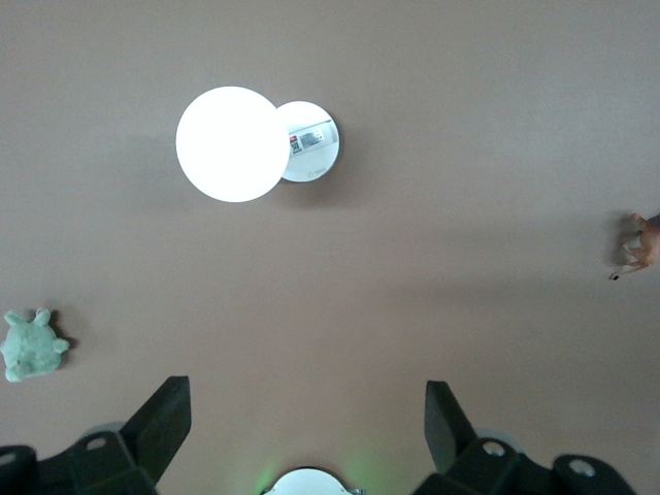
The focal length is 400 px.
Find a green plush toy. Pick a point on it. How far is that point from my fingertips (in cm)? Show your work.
Where the fingertips would meet: at (308, 403), depth ≈ 16.4 cm
Green plush toy: at (28, 347), depth ≈ 66.0 cm
Ahead = object depth − fingertip depth = 66.0 − 16.4 = 49.6 cm
Right of the fingertips ≈ -49.8 cm
Down from the fingertips ≈ 9.6 cm
Distance = √(ahead² + right² + down²) = √(49.6² + (-49.8)² + 9.6²) = 70.9 cm
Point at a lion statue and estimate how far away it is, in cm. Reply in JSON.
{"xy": [640, 243], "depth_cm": 60.8}
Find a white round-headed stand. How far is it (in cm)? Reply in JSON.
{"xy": [232, 143], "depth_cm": 41.6}
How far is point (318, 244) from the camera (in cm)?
66.1
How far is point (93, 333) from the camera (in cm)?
70.0
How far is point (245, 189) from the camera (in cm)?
42.5
